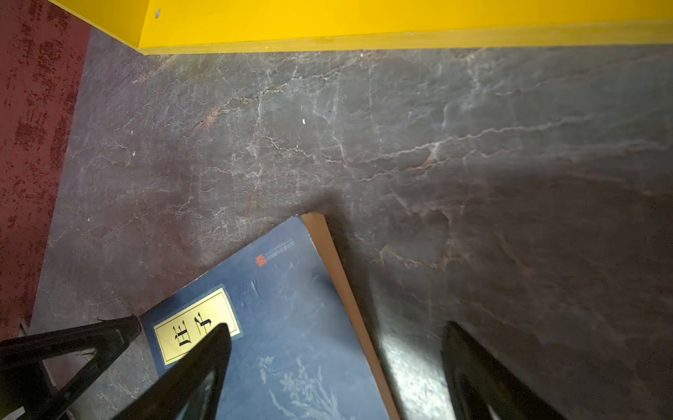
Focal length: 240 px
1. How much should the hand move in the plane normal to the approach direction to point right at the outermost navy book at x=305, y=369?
0.01 m to the left, 0.05 m down.
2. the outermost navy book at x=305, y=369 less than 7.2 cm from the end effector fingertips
Yes.
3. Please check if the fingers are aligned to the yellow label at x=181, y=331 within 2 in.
No.
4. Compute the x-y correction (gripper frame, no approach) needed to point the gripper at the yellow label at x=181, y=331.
0.11 m to the left, 0.08 m down.
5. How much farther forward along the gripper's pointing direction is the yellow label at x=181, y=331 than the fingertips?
0.06 m.
